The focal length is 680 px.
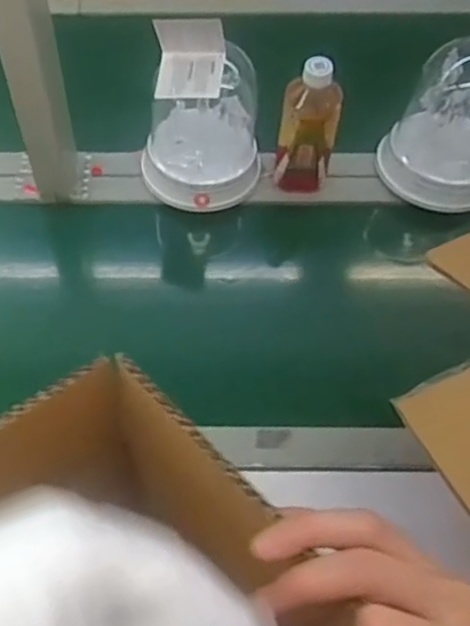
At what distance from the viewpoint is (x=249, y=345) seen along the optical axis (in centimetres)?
107.7

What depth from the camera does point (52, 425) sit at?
33.1 cm

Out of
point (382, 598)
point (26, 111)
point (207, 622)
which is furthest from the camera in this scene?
point (26, 111)

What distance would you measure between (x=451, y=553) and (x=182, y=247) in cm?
55.3

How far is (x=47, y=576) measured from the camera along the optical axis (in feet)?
0.621

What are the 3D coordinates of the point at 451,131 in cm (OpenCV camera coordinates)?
(26.6, -22.7, 87.5)

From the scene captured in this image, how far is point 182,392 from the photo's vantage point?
1093mm

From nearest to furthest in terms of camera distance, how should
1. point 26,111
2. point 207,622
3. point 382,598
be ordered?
point 207,622 < point 382,598 < point 26,111

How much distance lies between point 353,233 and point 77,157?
409mm

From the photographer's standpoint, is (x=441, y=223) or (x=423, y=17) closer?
(x=423, y=17)

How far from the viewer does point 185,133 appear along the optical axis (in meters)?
0.846

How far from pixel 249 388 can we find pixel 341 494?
1.356ft

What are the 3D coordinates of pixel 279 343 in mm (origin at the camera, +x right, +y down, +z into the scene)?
(66, 45, 1070)

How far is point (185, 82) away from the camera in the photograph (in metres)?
0.728

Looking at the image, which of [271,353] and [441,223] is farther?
[271,353]

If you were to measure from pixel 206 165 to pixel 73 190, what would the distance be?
0.173 m

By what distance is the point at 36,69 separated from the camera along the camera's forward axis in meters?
0.673

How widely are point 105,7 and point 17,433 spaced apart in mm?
942

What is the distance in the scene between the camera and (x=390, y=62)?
0.882 metres

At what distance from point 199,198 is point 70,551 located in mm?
678

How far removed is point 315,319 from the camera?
1.056 m

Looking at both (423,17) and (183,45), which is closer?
(183,45)

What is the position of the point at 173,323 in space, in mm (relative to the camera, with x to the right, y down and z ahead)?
(-98, 16, 1062)
